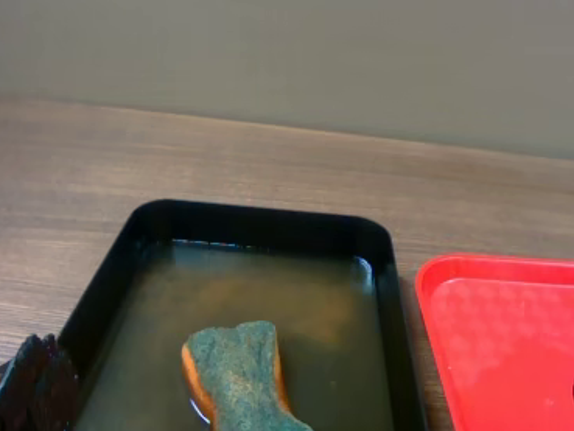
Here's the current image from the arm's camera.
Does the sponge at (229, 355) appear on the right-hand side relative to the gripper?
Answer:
No.
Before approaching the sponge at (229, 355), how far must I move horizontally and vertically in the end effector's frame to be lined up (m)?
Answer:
Left by 0.050 m, down by 0.123 m.
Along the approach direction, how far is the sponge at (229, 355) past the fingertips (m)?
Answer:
0.131 m.
